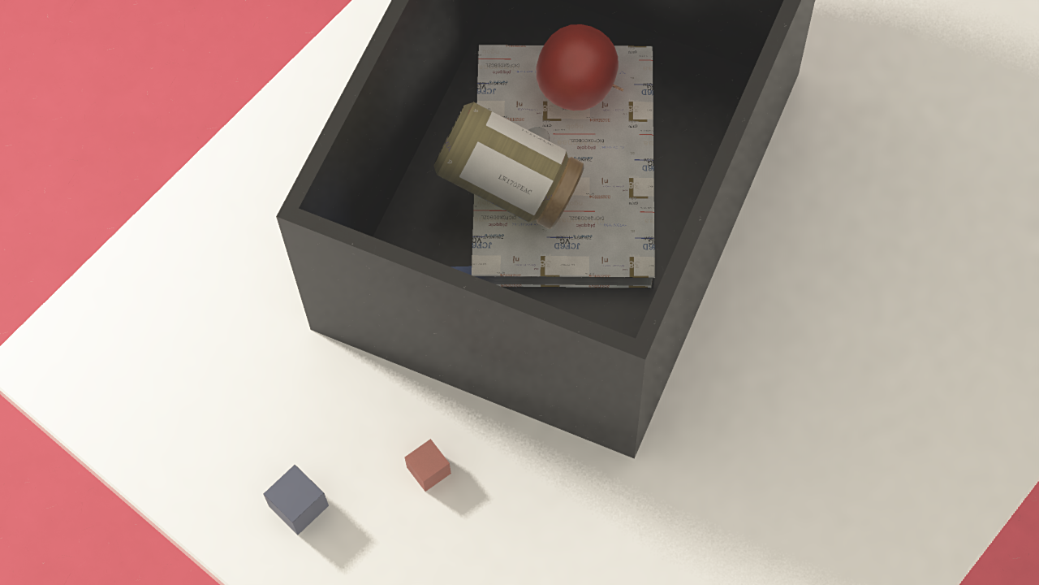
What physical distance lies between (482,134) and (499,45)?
0.165 metres

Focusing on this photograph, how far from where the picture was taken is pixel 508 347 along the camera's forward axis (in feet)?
4.883

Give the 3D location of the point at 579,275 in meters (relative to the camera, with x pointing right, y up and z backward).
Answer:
(0.052, 0.015, -1.636)

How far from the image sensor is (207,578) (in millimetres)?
2264

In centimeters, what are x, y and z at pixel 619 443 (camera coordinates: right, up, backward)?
(8.2, -12.4, -157.7)

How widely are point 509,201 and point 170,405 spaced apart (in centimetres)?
33.5

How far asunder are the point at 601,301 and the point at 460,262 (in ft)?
0.417

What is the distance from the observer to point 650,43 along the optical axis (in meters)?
1.755

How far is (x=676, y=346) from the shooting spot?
1.586m

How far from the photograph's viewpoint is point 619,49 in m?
1.726

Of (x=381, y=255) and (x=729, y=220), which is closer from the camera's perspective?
(x=381, y=255)

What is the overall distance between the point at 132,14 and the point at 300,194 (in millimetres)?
1221

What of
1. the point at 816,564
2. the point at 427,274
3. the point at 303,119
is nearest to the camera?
the point at 427,274

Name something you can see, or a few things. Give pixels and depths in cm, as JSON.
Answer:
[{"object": "cube", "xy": [295, 500], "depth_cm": 155.0}, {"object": "block", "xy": [428, 465], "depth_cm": 156.9}]

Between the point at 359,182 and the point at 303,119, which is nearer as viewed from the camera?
the point at 359,182

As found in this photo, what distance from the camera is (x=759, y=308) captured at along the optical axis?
1.649m

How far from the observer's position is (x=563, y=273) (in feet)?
5.372

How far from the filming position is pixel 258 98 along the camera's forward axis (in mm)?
1743
